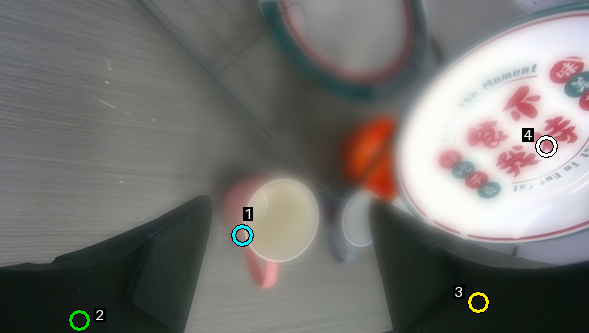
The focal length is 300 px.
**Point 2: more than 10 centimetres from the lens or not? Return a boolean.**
false

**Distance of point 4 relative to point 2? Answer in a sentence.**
Going straight from point 2 to point 4 covers 30.1 centimetres.

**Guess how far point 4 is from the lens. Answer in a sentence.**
The z-distance from the camera to point 4 is 23.3 centimetres.

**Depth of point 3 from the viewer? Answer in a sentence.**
Point 3 sits 6.2 centimetres from the camera.

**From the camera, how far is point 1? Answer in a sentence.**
In this image, the depth of point 1 is roughly 28.3 centimetres.

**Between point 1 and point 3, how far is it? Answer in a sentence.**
In the real scene, point 3 and point 1 are separated by 24.0 centimetres, point to point.

